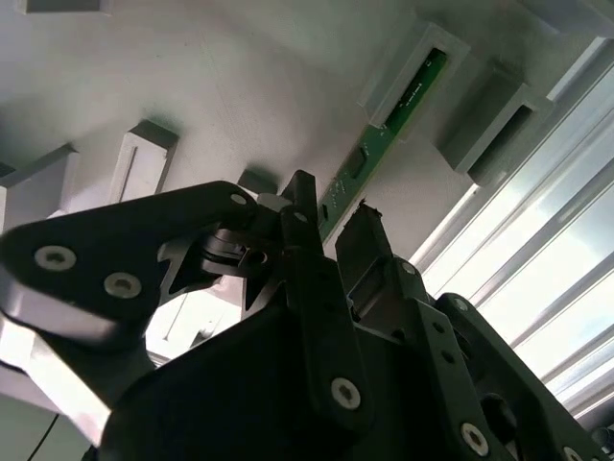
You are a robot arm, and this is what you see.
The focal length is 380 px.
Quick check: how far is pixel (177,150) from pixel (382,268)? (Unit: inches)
Approximately 3.9 inches.
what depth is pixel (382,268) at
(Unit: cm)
Approximately 12.7 centimetres.
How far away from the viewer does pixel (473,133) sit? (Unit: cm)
Approximately 13.6 centimetres.
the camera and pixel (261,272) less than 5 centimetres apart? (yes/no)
No.
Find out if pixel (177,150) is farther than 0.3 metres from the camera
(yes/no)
No.
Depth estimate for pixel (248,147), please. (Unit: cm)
Approximately 16.0 centimetres.
